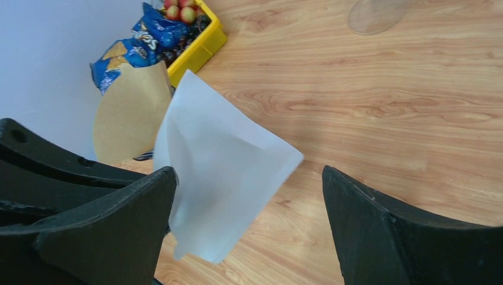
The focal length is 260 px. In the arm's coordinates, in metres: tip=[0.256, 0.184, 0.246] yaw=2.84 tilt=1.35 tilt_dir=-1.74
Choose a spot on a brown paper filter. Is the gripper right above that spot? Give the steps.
Brown paper filter: at (137, 97)
Where the gripper would land: (275, 189)
Gap right in the picture ~ -0.156 m
Gap up in the picture ~ 0.121 m
Picture right, in the arm's axes = (cos(yaw), sin(yaw)) = (cos(2.84), sin(2.84)) = (-0.955, 0.297)
Picture up, in the arm's axes = (-sin(yaw), cos(yaw)) = (-0.297, -0.955)
Move = gap right * picture right + gap up * picture up = -0.156 * (-0.955, 0.297) + 0.121 * (-0.297, -0.955) = (0.113, -0.162) m
Goal = tip + move = (0.256, 0.184) + (0.113, -0.162) = (0.369, 0.022) m
Distance to move = sqrt(0.113**2 + (-0.162)**2) = 0.198 m
Lined up (within 0.02 m)? 0.198 >= 0.02, so no
